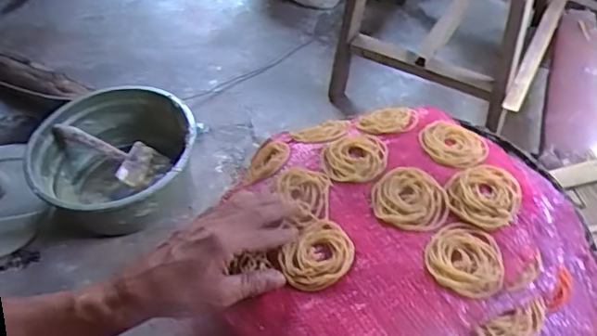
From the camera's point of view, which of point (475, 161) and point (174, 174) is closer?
point (475, 161)

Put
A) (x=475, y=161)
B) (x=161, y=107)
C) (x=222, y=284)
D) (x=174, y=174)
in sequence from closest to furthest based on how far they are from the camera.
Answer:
(x=222, y=284) → (x=475, y=161) → (x=174, y=174) → (x=161, y=107)

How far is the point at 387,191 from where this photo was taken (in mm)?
562

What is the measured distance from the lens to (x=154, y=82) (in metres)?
1.920

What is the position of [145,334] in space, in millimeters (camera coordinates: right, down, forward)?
(-345, 374, 1248)

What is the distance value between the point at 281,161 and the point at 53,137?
113.4 cm

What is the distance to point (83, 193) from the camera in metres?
1.540

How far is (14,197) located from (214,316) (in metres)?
1.201

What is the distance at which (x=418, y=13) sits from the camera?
2.067 meters

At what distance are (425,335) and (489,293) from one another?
70 mm

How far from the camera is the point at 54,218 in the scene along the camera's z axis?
4.798 ft

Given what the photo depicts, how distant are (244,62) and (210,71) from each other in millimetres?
133

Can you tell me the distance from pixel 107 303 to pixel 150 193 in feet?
2.858

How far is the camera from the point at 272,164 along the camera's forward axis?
61.6 centimetres

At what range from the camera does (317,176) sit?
0.585 metres

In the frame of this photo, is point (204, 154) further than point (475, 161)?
Yes

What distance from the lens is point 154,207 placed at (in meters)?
1.420

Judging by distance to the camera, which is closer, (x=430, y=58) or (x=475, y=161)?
(x=475, y=161)

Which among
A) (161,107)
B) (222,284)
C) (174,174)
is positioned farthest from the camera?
(161,107)

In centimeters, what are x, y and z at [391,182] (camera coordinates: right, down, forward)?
(9.5, 1.5, 56.7)

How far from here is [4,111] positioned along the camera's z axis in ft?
5.951

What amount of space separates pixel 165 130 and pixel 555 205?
1237 mm

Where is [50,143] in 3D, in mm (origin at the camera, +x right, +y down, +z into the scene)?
(-689, -68, 1540)
